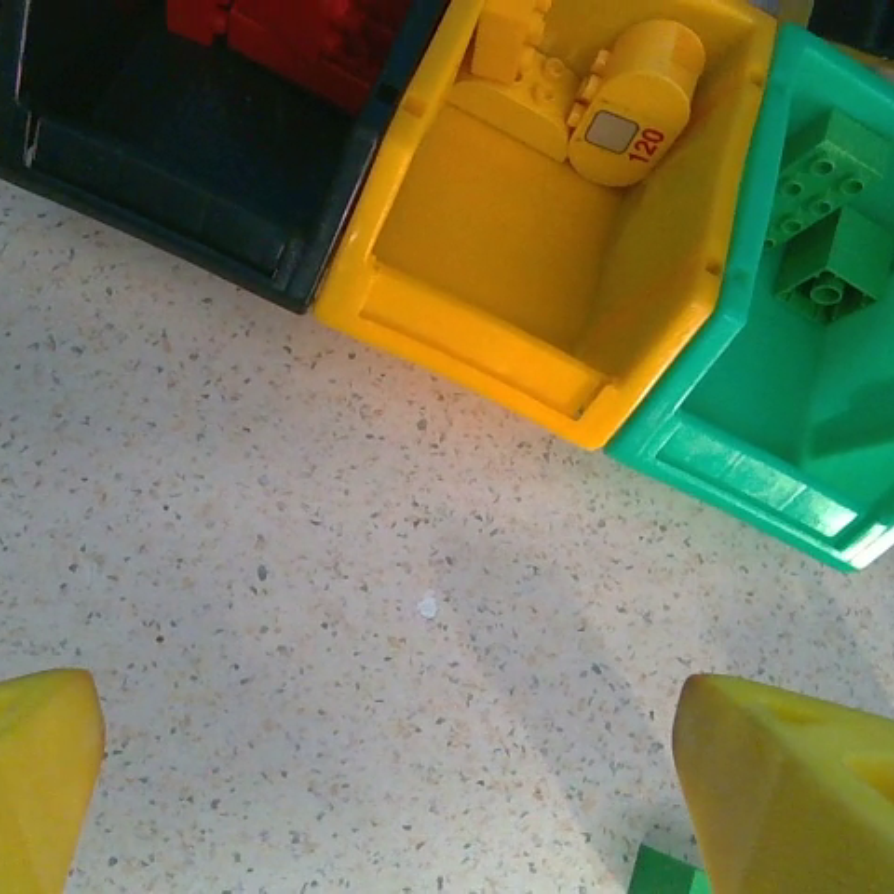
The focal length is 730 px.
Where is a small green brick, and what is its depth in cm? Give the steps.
Pixel: (837, 265)
Opposite edges: (794, 238), (883, 295)
Span in pixels = sqrt((883 - 794)^2 + (295 - 238)^2) = 106 px
True span: about 4.7 cm
Depth = focal length * true span / span in pixels = 730 * 4.7 / 106 = 32.4 cm
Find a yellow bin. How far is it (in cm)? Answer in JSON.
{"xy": [548, 289], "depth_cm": 31.5}
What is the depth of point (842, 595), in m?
0.32
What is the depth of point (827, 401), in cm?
32.8
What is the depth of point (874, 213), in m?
0.33
